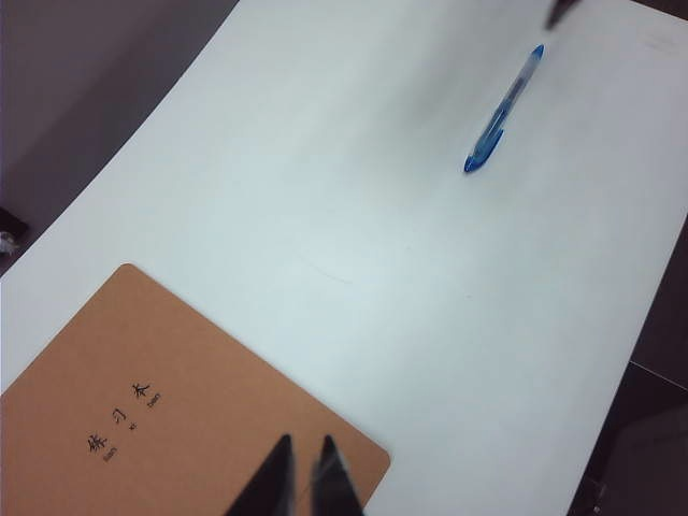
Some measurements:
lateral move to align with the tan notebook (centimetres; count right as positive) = -13.8
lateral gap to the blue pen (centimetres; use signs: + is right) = 11.9
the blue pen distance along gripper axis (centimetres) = 34.0
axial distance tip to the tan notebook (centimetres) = 18.2
